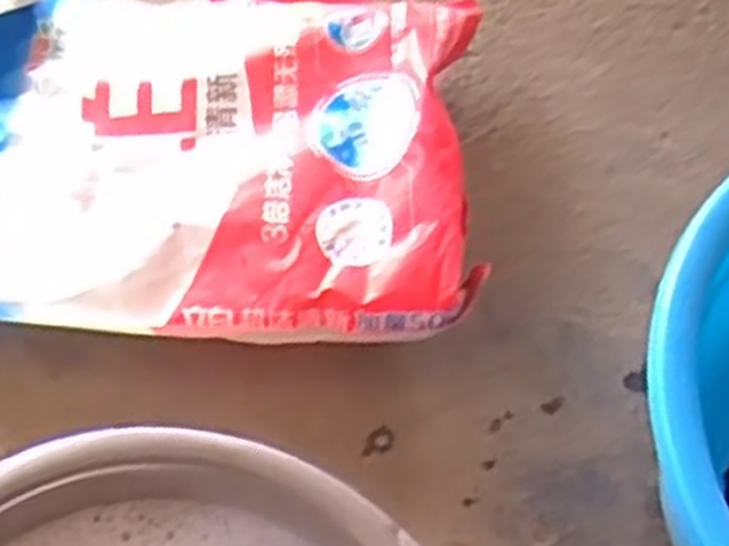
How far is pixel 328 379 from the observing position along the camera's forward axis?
86.1 cm

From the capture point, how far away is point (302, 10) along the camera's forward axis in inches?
37.06

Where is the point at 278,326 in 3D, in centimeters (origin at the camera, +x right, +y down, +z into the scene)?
(-6.5, 4.0, 80.3)

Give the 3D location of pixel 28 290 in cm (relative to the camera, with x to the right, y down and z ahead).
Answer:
(-25.5, 1.2, 79.6)

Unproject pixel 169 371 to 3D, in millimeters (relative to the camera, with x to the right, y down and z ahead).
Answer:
(-154, 77, 836)

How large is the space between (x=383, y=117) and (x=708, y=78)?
1.148 feet

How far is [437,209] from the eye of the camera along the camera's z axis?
0.83 metres

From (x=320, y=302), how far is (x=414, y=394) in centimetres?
12.1

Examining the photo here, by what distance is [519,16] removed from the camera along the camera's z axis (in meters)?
1.07

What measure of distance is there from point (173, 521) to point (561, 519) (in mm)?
307

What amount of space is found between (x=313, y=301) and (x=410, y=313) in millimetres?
71

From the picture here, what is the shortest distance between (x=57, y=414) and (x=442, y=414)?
302 mm

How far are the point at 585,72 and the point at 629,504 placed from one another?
0.41 m

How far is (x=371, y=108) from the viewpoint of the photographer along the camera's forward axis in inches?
34.78

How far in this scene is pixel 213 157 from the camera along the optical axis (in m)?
0.88

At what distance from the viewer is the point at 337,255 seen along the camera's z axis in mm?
818

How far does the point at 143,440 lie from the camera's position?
0.66m

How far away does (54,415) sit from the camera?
2.651 ft
